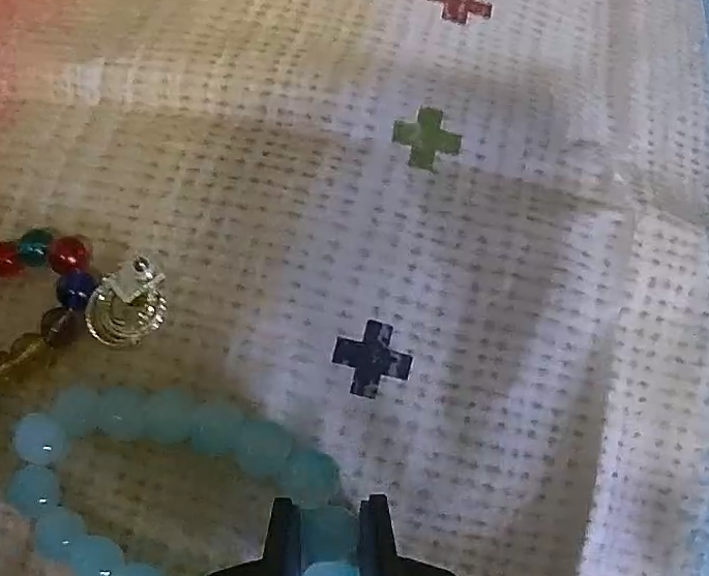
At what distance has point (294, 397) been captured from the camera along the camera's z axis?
0.430 ft

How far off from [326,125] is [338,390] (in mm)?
67

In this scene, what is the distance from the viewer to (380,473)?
0.411ft

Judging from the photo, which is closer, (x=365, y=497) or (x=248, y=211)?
(x=365, y=497)

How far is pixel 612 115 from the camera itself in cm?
16.4

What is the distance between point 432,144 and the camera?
0.155 metres

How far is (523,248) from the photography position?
14.5 cm

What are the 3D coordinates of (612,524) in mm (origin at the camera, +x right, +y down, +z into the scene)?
(56, 49, 122)

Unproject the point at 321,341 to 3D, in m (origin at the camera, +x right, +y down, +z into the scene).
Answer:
(-0.007, 0.011, 0.136)

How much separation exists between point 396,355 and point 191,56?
0.101 metres

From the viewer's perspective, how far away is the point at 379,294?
0.459 ft

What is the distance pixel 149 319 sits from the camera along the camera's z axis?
138 millimetres

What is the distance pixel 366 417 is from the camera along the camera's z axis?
130mm

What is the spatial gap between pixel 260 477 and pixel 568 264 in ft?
0.278

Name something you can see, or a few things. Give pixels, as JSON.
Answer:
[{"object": "light blue bead bracelet", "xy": [145, 418]}]

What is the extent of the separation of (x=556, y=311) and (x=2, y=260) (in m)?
0.133

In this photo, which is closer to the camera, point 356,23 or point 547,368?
point 547,368

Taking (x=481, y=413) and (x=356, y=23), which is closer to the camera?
(x=481, y=413)
